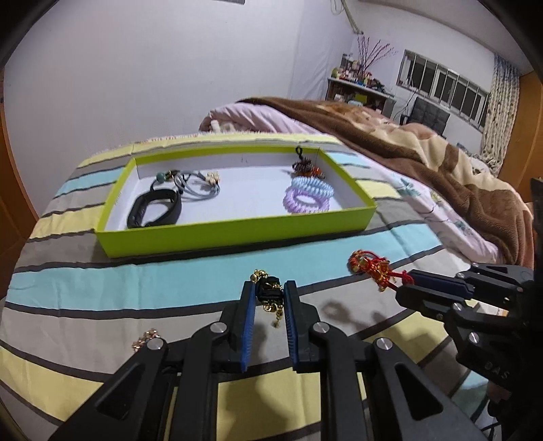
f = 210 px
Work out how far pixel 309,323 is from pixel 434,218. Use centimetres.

Around 49.8 cm

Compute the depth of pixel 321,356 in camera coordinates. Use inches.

Around 2.6 in

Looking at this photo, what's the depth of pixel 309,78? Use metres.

Around 1.626 m

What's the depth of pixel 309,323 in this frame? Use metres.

Around 0.082 m

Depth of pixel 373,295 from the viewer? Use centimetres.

Around 16.3 cm

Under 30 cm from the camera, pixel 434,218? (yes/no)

No

